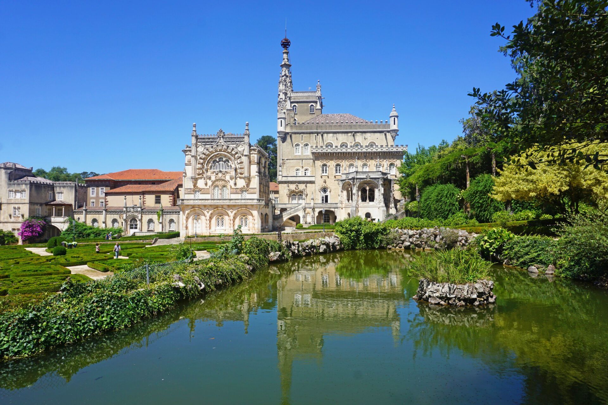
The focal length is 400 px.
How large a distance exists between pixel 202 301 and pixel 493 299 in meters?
10.4

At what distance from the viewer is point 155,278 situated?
1422cm

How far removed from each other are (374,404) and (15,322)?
8.05 meters

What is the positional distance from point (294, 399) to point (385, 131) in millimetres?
50271

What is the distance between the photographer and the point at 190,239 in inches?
1312

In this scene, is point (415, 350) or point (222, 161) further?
point (222, 161)

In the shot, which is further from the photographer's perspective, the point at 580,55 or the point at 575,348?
the point at 575,348

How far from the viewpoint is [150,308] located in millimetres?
12398

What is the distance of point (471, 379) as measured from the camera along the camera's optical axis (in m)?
7.97

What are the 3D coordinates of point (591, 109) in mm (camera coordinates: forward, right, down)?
(6363, 4614, -1492)

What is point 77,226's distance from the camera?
146 ft

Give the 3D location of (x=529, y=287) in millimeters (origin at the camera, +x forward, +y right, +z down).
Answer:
(16578, 9438, 3557)

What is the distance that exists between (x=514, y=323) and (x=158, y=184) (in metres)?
48.1

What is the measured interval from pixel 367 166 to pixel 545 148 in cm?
4660

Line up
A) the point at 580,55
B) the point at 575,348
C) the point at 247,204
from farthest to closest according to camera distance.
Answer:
the point at 247,204
the point at 575,348
the point at 580,55

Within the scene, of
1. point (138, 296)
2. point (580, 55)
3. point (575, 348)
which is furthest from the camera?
point (138, 296)

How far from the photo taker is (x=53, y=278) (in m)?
14.7

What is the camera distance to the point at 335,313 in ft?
43.4

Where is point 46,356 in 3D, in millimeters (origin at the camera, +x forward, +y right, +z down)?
(9188, -5979, 3571)

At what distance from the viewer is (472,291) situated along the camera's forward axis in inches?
528

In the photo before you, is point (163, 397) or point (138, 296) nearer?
point (163, 397)

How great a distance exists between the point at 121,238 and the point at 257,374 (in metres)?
36.5

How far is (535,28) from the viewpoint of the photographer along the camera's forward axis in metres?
6.06
